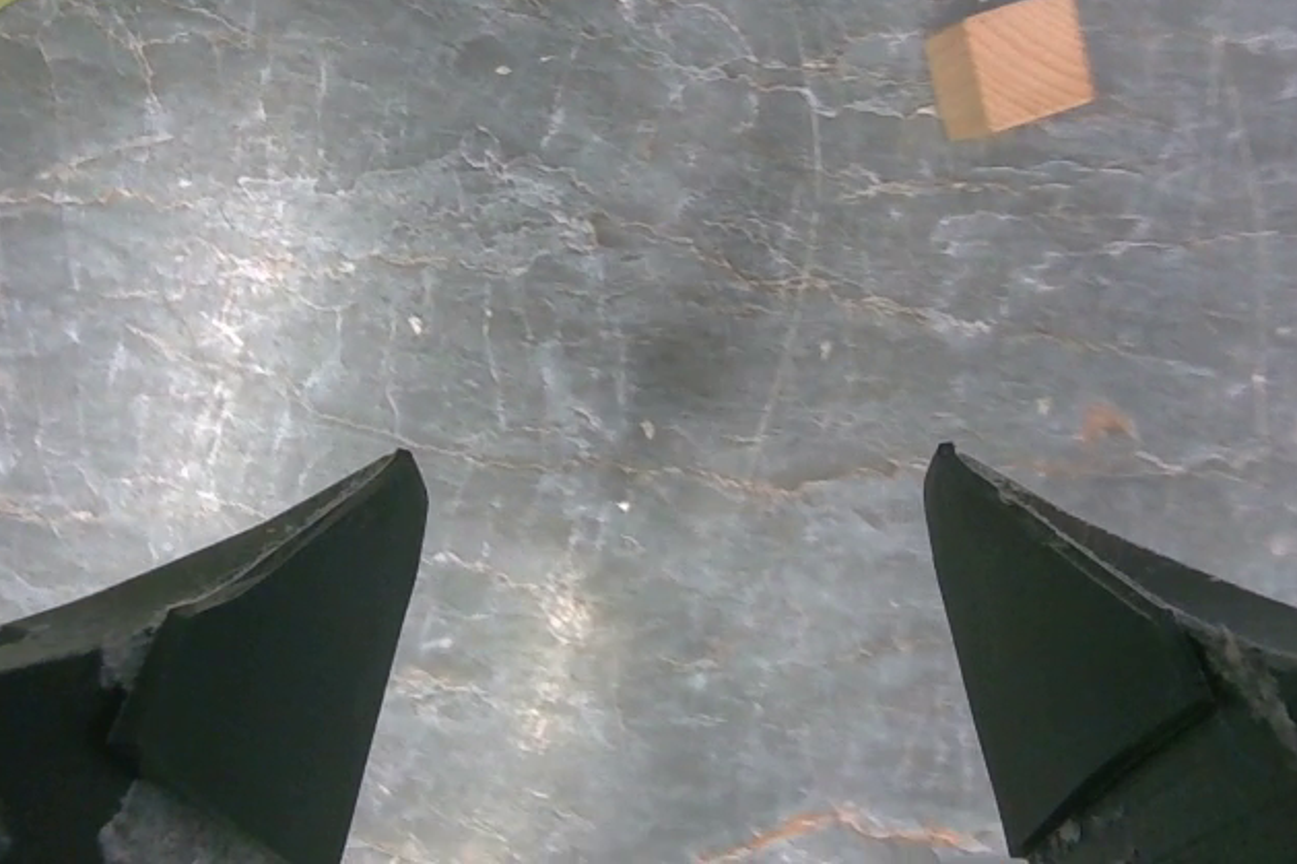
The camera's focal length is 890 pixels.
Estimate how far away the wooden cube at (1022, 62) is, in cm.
22.4
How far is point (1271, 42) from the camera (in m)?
0.266
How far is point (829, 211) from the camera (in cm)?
26.0
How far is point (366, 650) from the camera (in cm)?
12.2
